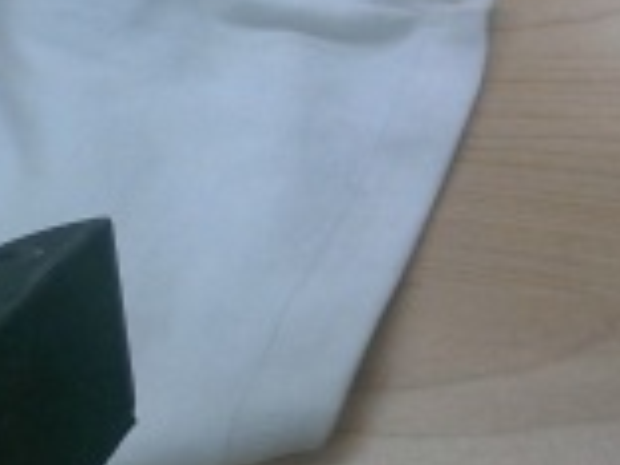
How far off is the spot at pixel 594,315 from the garment @ 125,89 (m)? Roughly is fine. Just the number. -> 0.12
Less than 0.3 m between the lens and the garment @ 125,89? -> Yep
Are the camera and the spot at pixel 482,228 more than 0.13 m apart? -> Yep
What's the range from the camera to the spot at pixel 594,315 (m)? Roughly is fine. Just the number. -> 0.18
depth from camera for the spot at pixel 133,311
Measure in m. Roughly is fine. Just the number. -> 0.19
Tell me the distance between the camera and the spot at pixel 371,232. Measure in m. Roughly is fine. Just the number. -> 0.20
Compute the norm of the vector from the spot at pixel 498,359 to the spot at pixel 371,232. Measure in m. Roughly is fine. Just the number. -> 0.04
Would you say the spot at pixel 395,335 sits under 0.1 m away from the camera? -> Nope
